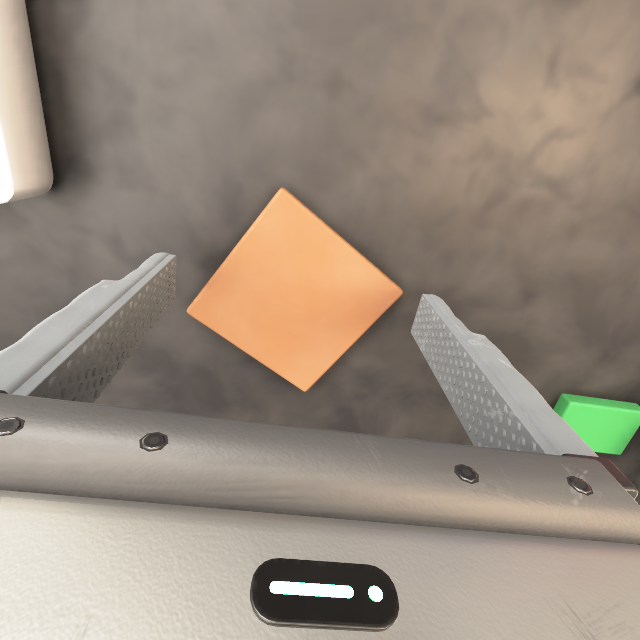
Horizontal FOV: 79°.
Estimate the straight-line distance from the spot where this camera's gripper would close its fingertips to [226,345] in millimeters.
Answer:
70

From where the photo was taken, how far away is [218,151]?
0.200 m

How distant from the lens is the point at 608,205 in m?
0.220

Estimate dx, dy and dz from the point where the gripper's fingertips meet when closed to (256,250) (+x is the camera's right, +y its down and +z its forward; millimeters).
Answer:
(-25, -25, 7)

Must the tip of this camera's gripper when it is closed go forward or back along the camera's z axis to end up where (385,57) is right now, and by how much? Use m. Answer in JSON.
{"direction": "back", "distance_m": 0.022}

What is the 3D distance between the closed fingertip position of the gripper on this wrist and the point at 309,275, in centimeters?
1.9

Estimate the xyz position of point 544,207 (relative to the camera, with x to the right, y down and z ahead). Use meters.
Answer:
(0.126, -0.063, 0.219)

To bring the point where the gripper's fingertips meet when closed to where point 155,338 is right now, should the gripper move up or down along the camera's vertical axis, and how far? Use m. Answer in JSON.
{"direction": "down", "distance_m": 0.025}

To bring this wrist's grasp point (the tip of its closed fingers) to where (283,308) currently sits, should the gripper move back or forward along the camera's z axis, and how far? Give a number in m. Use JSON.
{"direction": "forward", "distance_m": 0.022}

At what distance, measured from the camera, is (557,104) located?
197 mm

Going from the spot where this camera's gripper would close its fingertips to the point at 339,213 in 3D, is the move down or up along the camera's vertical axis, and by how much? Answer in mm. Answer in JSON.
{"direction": "up", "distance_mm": 46}

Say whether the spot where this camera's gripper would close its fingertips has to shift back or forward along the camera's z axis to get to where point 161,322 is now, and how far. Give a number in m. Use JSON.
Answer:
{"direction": "forward", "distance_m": 0.032}

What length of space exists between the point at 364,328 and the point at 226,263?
90 millimetres

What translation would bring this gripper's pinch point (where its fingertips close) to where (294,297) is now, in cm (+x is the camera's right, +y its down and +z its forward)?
(-0.4, 0.0, 2.0)

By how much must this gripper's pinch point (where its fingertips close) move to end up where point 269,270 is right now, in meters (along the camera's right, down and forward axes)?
(-0.018, -0.015, 0.012)

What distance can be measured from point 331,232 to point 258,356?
0.292ft

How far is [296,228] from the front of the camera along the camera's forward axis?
0.210m

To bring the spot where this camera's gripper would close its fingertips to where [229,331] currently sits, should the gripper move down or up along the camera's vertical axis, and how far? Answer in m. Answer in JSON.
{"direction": "down", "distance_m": 0.020}

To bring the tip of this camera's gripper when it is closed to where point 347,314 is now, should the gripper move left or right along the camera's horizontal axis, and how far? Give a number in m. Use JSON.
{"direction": "right", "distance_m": 0.027}

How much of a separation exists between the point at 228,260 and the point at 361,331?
8.9cm
